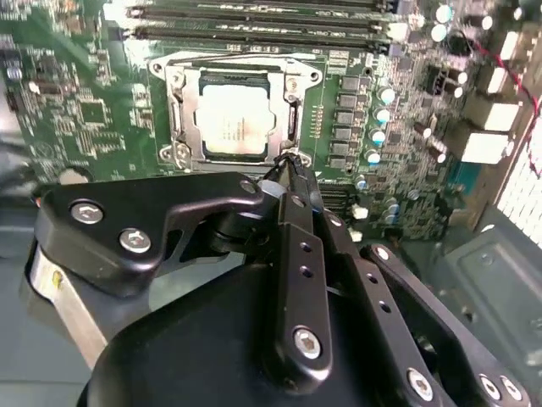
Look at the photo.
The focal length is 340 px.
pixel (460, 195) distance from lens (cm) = 24
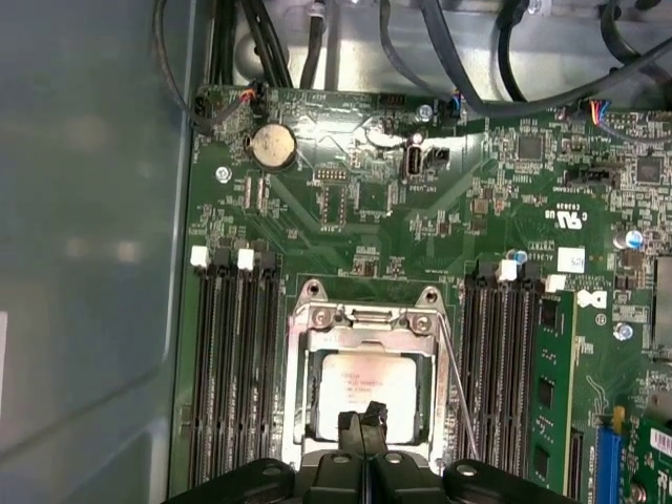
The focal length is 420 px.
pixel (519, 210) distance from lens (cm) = 20
